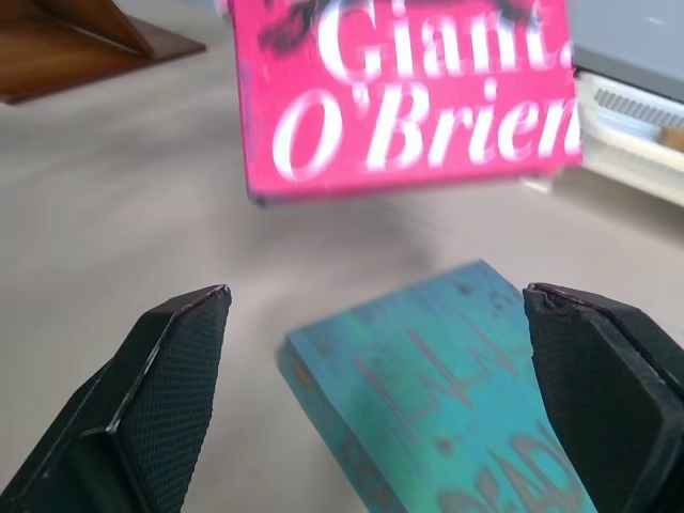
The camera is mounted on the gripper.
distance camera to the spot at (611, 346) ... 6.8 cm
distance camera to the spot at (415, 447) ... 17.0 cm
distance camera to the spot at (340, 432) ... 18.1 cm
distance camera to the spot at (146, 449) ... 6.3 cm
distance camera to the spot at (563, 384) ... 8.2 cm
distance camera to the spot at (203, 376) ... 8.5 cm
